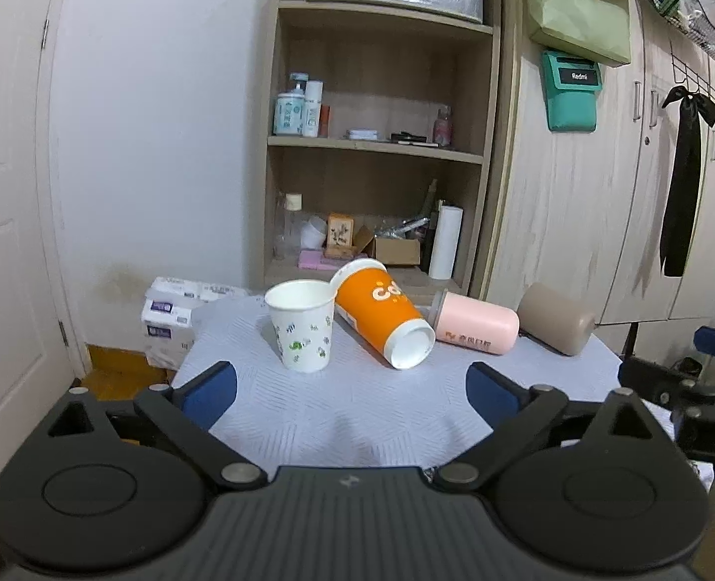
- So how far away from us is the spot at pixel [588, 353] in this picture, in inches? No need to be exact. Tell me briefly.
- Roughly 18 in from the viewpoint.
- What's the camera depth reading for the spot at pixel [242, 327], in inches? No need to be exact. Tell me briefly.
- That's 18 in.
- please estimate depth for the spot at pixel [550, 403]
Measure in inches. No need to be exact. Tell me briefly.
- 3 in from the camera.
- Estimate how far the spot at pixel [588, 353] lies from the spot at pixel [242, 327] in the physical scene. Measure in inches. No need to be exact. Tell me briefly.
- Somewhere around 19 in.
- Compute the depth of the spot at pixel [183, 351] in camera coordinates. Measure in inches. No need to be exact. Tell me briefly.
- 37 in or so.
